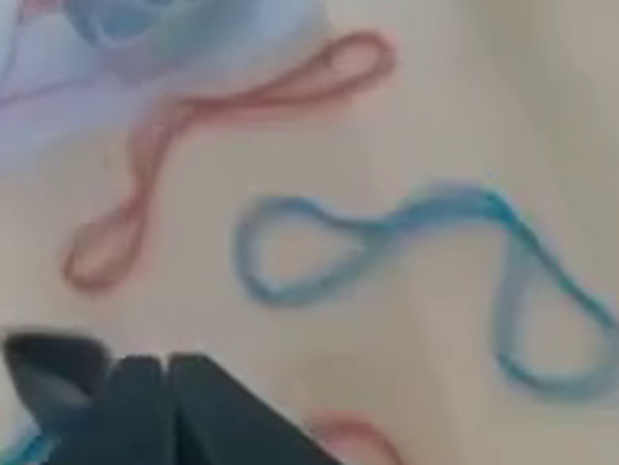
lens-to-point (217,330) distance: 319 mm
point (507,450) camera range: 269 mm
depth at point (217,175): 365 mm
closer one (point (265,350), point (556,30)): point (265,350)
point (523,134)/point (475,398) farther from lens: point (523,134)
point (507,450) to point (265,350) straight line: 74 mm
